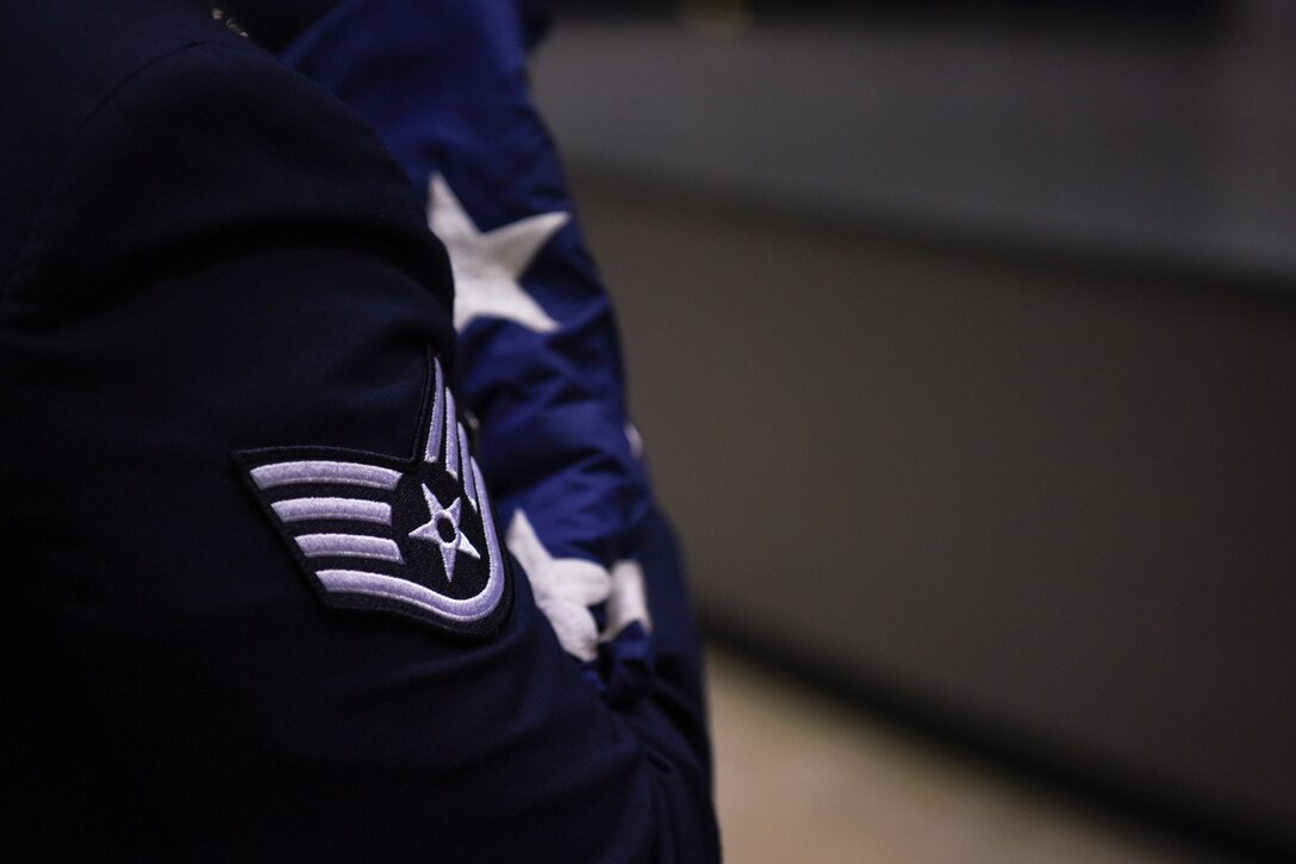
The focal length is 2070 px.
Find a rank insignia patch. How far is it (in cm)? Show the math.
Pixel: (393, 524)
Edge pixels: (235, 454), (510, 582)
Apparent span = sqrt((510 - 235)^2 + (582 - 454)^2) = 303 px
True span ≈ 8.1 cm
Distance from the camera = focal length * true span / apparent span = 2070 * 8.1 / 303 = 55.3 cm
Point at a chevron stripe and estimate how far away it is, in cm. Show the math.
Pixel: (324, 473)
Edge pixels: (249, 472), (399, 474)
Apparent span = sqrt((399 - 249)^2 + (474 - 472)^2) = 150 px
True span ≈ 3.9 cm
Distance from the camera = focal length * true span / apparent span = 2070 * 3.9 / 150 = 53.8 cm
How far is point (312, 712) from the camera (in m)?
0.543
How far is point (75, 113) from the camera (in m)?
0.502
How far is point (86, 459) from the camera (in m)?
0.514
